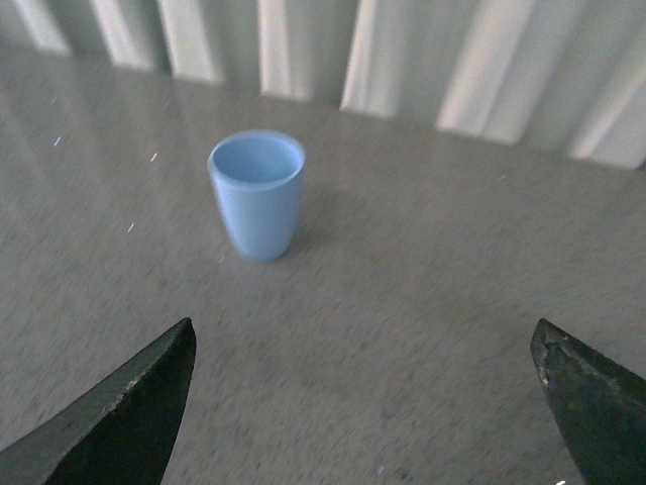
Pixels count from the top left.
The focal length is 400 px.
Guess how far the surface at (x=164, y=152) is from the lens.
53.4 cm.

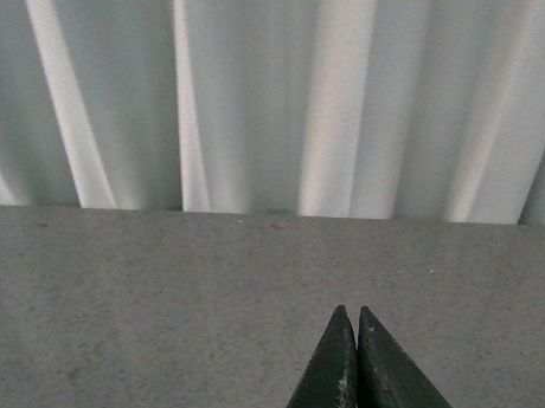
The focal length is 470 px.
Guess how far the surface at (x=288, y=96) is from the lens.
55.0 cm.

